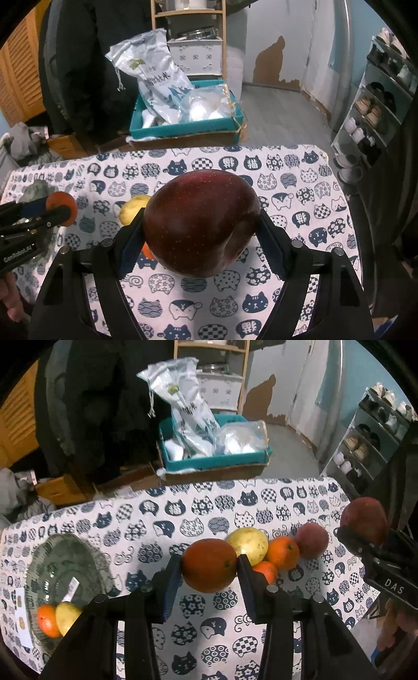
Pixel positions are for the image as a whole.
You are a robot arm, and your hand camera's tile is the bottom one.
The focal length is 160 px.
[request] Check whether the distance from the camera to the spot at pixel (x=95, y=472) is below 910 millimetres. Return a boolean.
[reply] true
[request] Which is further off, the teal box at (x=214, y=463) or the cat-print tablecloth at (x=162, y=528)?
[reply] the teal box
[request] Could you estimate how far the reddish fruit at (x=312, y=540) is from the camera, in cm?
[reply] 23.6 centimetres
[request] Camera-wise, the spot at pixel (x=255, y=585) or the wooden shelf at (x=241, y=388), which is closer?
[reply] the spot at pixel (x=255, y=585)
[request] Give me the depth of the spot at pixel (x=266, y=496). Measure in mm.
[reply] 333 millimetres
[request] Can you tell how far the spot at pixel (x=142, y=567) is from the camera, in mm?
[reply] 218 millimetres
